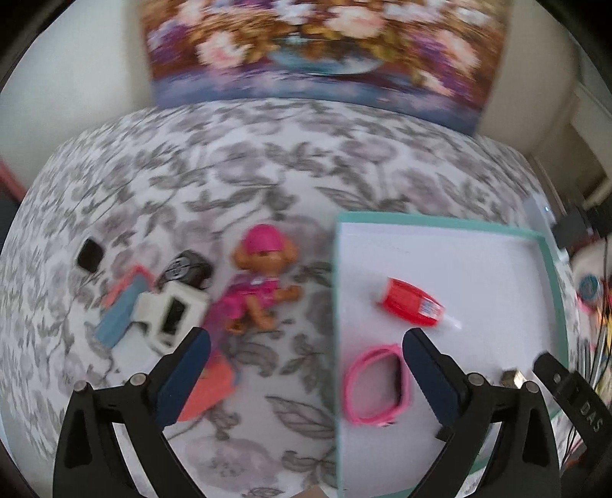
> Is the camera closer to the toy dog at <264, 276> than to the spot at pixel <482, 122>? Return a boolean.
true
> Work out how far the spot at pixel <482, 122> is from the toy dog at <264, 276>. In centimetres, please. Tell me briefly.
About 49.4 centimeters, straight-line.
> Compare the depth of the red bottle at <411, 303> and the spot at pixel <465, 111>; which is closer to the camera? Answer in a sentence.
I'd say the red bottle at <411, 303>.
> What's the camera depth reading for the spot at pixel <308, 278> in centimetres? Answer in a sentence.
The camera is 19.2 centimeters from the spot at pixel <308, 278>.
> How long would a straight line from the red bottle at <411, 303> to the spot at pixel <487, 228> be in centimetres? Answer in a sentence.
I get 13.3 centimeters.
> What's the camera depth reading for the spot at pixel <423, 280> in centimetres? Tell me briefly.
18.9 centimeters from the camera.
